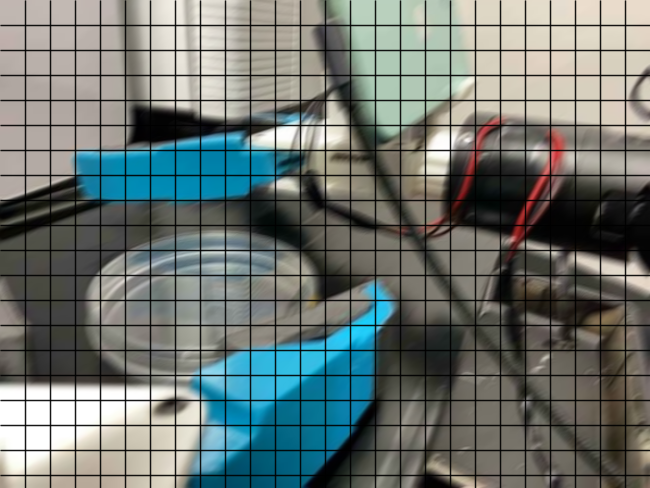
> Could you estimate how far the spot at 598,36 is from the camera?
0.473 meters.
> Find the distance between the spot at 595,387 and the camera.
0.384 meters.
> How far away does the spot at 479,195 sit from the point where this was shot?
0.194 meters.
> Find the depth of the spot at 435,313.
0.221 meters.
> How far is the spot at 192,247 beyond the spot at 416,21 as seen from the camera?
0.037 meters.
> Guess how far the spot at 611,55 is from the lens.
0.474 meters.
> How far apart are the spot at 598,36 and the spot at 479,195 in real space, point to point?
0.403 meters.
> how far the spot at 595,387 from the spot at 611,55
0.335 meters.
